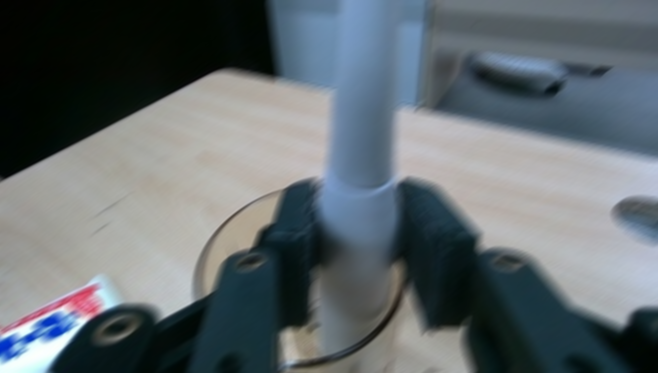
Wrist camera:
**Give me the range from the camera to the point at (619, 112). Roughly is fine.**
The range from the camera to the point at (619, 112) is 53 inches.

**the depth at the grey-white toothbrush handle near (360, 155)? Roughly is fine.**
The grey-white toothbrush handle near (360, 155) is at a depth of 3 inches.

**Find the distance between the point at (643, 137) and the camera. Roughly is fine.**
The point at (643, 137) appears at a camera distance of 48 inches.

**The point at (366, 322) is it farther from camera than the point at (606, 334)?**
yes

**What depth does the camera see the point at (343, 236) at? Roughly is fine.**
Measured from the camera, the point at (343, 236) is 3 inches away.

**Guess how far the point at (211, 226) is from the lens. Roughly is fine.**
The distance between the lens and the point at (211, 226) is 11 inches.

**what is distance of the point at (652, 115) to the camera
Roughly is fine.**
The distance between the lens and the point at (652, 115) is 51 inches.

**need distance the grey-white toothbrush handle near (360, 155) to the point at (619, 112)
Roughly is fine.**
Between the grey-white toothbrush handle near (360, 155) and the point at (619, 112), the distance is 69 inches.

